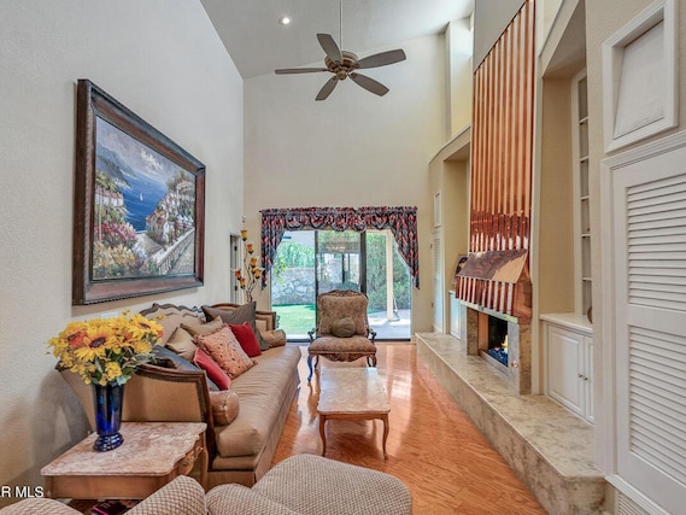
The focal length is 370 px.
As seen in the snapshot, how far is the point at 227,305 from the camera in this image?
4561mm

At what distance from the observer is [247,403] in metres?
2.56

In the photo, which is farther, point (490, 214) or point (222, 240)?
point (222, 240)

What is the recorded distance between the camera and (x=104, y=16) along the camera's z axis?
8.42 feet

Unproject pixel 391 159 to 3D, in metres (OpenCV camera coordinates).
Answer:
(0.85, -1.73, 6.47)

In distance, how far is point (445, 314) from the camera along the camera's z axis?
568cm

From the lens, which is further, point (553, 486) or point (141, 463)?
point (553, 486)

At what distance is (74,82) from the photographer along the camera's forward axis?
2.27 m

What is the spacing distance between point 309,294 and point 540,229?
4.38 metres

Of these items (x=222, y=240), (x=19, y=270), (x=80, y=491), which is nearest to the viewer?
(x=80, y=491)

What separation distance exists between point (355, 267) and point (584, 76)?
14.3 feet

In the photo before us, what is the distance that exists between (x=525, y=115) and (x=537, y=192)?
732 mm

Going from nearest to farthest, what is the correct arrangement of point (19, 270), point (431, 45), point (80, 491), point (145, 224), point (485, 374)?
point (80, 491), point (19, 270), point (145, 224), point (485, 374), point (431, 45)

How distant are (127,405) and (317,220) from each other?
469 cm

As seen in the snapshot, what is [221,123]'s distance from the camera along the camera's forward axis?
17.2ft

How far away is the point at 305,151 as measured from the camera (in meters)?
6.52

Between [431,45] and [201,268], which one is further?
[431,45]

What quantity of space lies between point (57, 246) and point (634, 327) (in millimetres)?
3130

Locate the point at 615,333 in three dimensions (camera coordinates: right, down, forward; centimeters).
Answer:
(139, 39, 187)

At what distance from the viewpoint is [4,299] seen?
1.78 m

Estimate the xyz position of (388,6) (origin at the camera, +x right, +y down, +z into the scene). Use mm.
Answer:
(641, -3512, 5128)

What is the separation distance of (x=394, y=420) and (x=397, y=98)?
210 inches

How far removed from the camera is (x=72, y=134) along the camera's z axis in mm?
2256
